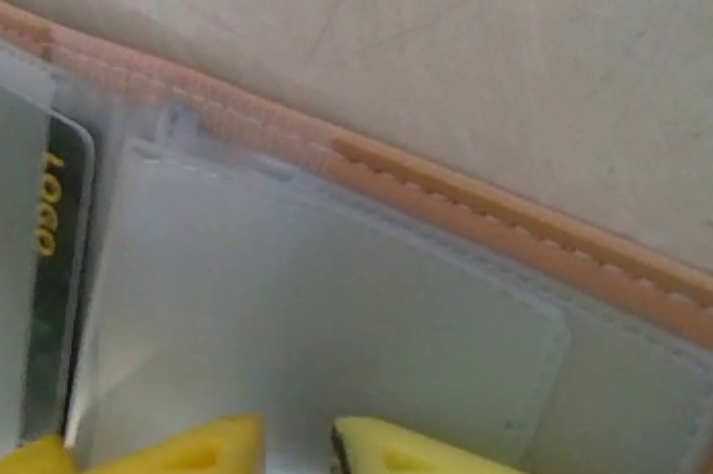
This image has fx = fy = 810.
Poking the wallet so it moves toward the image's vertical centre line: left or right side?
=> Left.
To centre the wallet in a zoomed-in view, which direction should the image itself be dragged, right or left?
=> Right.
